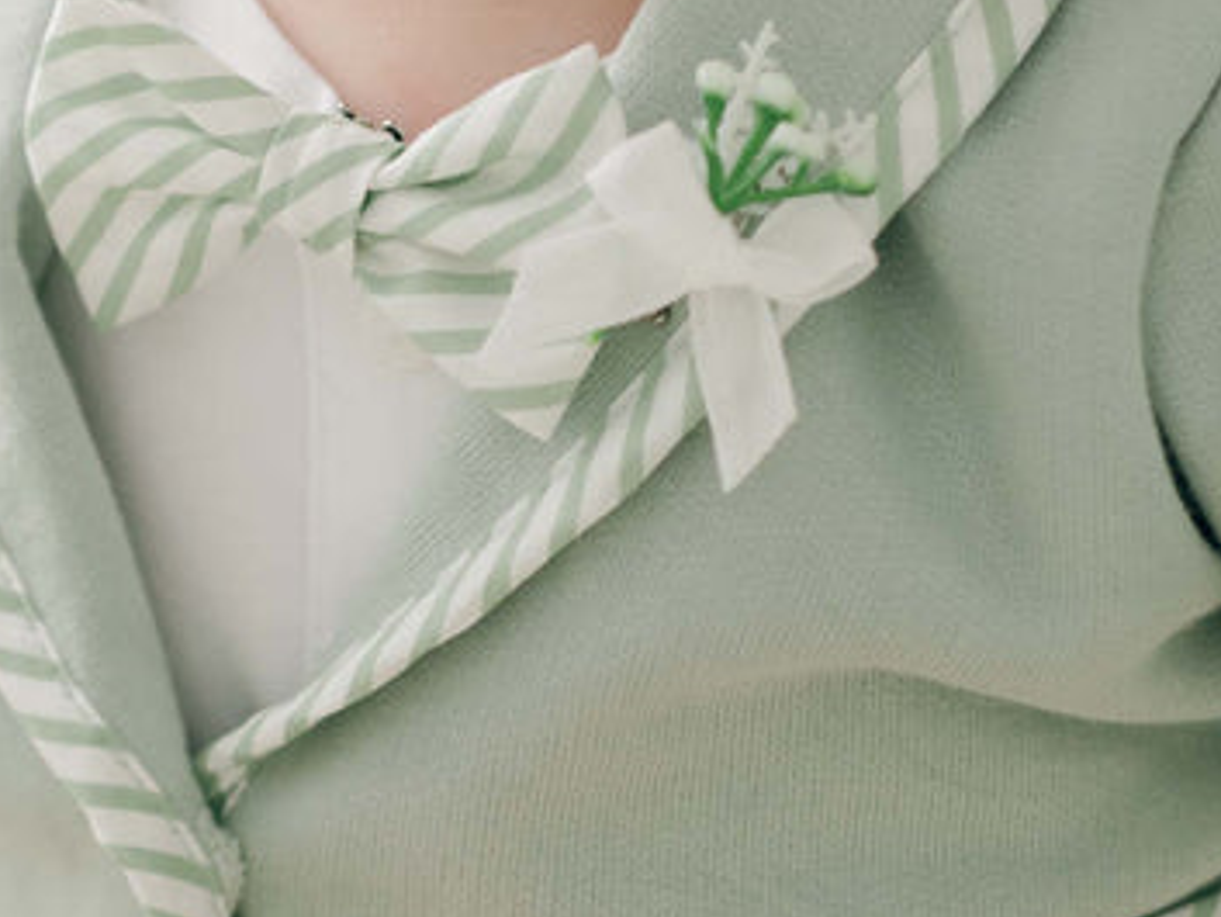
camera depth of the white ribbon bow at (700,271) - 52.3 centimeters
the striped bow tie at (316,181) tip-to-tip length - 7.7 centimeters
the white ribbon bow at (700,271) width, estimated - 4.3 centimeters
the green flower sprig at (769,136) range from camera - 53.2 centimeters
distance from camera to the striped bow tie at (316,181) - 55.0 centimeters
